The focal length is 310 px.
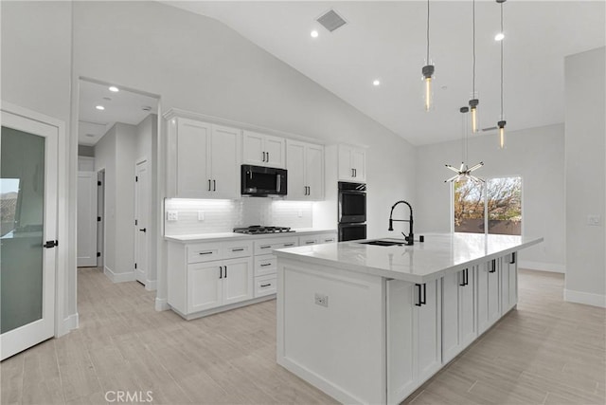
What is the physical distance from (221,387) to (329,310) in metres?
0.95

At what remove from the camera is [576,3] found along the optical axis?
3.35m

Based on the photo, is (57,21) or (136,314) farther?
(136,314)

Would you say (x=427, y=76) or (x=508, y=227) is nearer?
(x=427, y=76)

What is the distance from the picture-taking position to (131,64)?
12.2 feet

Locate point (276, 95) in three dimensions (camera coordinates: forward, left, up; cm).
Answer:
(520, 43, 178)

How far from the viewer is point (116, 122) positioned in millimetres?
5457

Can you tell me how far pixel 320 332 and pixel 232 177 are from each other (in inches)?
104

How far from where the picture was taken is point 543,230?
620cm

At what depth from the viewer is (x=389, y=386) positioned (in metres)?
1.79

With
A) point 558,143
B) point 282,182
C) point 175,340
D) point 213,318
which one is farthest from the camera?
point 558,143

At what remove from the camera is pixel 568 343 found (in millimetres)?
2875

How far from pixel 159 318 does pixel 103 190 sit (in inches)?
161

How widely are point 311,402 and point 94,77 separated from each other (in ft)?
12.6

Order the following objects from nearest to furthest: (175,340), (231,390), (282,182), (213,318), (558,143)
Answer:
1. (231,390)
2. (175,340)
3. (213,318)
4. (282,182)
5. (558,143)

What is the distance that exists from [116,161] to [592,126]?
7188mm

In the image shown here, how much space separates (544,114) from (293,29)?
4827 mm

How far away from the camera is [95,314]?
3.70m

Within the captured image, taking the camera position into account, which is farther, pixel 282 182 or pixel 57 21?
pixel 282 182

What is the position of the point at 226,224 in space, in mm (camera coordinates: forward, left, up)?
(4500, 1099, -314)

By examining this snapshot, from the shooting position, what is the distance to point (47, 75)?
297 centimetres

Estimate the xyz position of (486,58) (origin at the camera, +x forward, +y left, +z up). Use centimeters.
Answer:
(436, -256, 201)

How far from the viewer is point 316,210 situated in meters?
5.56
